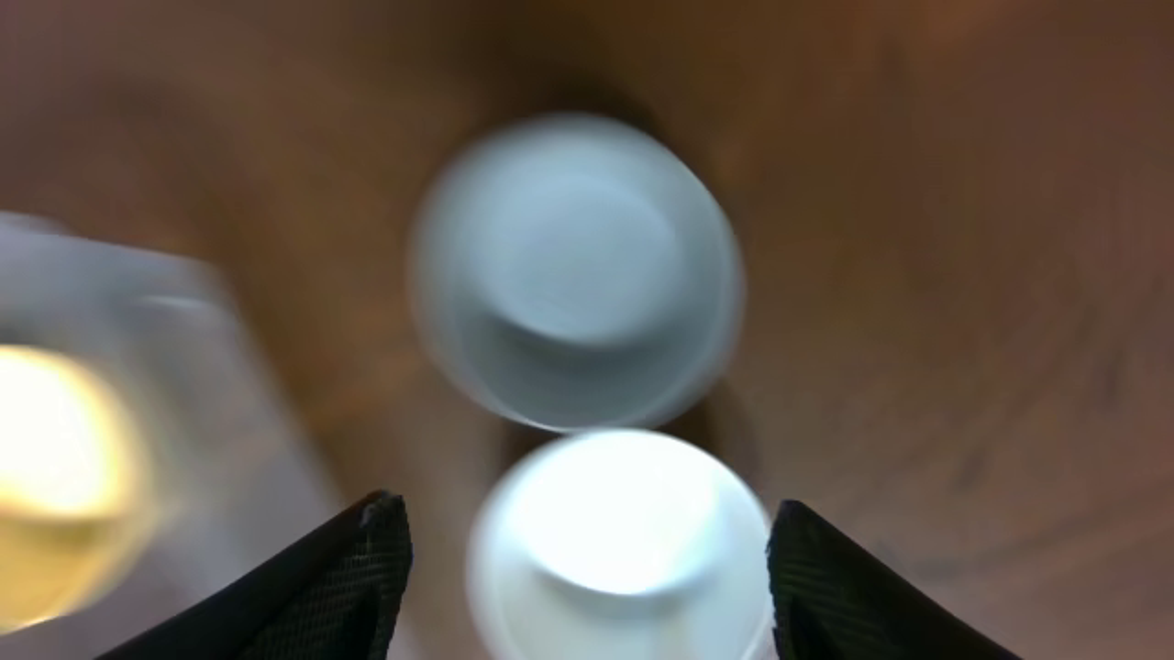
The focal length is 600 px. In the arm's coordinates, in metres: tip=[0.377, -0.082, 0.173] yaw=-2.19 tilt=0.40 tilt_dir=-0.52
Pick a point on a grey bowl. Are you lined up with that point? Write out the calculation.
Grey bowl: at (578, 275)
Spot straight below the gripper: (599, 391)
Gap right in the picture ~ -0.011 m
Gap up in the picture ~ 0.053 m
Picture right, in the arm's axes = (cos(yaw), sin(yaw)) = (cos(-2.19), sin(-2.19)) = (-0.580, -0.814)
Picture up, in the arm's axes = (-sin(yaw), cos(yaw)) = (0.814, -0.580)
Move = gap right * picture right + gap up * picture up = -0.011 * (-0.580, -0.814) + 0.053 * (0.814, -0.580) = (0.050, -0.022) m
Target = tip + move = (0.377, -0.082) + (0.050, -0.022) = (0.427, -0.104) m
Length of the move = sqrt(0.050**2 + (-0.022)**2) = 0.055 m
Lined up (within 0.02 m)? 0.055 >= 0.02, so no
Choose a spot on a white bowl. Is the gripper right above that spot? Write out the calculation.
White bowl: at (624, 539)
Spot straight below the gripper: (599, 391)
Gap right in the picture ~ 0.012 m
Gap up in the picture ~ -0.069 m
Picture right, in the arm's axes = (cos(yaw), sin(yaw)) = (cos(-2.19), sin(-2.19)) = (-0.580, -0.814)
Picture up, in the arm's axes = (-sin(yaw), cos(yaw)) = (0.814, -0.580)
Move = gap right * picture right + gap up * picture up = 0.012 * (-0.580, -0.814) + (-0.069) * (0.814, -0.580) = (-0.063, 0.030) m
Target = tip + move = (0.377, -0.082) + (-0.063, 0.030) = (0.314, -0.052) m
Length of the move = sqrt((-0.063)**2 + 0.030**2) = 0.070 m
Lined up (within 0.02 m)? 0.070 >= 0.02, so no
